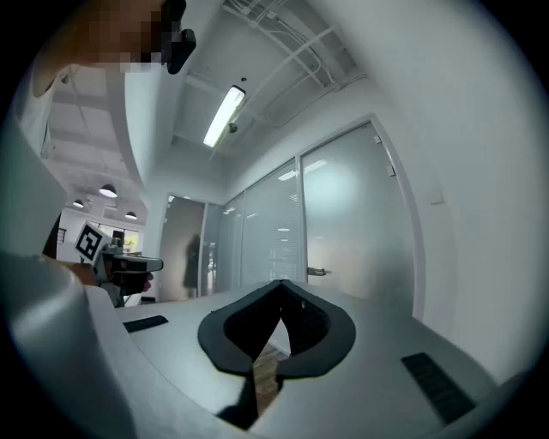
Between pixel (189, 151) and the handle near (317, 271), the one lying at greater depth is pixel (189, 151).
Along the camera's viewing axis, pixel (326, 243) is 103 centimeters out.
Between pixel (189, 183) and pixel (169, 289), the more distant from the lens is pixel (189, 183).
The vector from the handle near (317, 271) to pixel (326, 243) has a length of 25 centimeters.
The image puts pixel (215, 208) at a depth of 288 centimeters.
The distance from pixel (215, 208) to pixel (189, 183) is 83 centimeters.
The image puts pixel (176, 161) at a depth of 239 centimeters.
